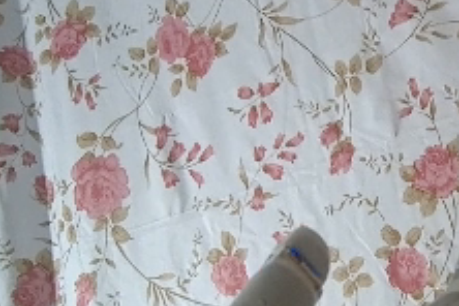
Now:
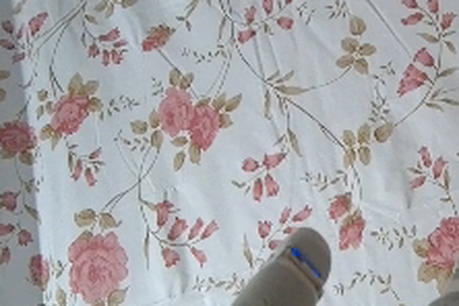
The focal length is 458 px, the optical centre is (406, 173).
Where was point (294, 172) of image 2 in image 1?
[288, 100]
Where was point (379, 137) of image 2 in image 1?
[369, 68]
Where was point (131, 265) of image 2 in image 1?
[132, 185]
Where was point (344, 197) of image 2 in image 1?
[335, 125]
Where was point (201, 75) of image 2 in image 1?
[197, 4]
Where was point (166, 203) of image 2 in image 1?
[165, 127]
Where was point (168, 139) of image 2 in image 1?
[165, 66]
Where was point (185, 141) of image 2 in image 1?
[181, 68]
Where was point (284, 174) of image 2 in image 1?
[278, 102]
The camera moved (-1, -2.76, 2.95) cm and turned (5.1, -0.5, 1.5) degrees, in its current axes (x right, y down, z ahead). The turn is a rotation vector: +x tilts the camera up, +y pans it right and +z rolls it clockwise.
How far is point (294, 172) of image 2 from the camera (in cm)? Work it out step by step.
In image 1: (288, 100)
Lens distortion: small, but non-square pixels can throw off triangulation
Depth by eye ~ 54.6 cm
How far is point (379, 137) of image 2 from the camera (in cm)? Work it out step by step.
In image 1: (369, 68)
Lens distortion: small, but non-square pixels can throw off triangulation
Depth by eye ~ 53.3 cm
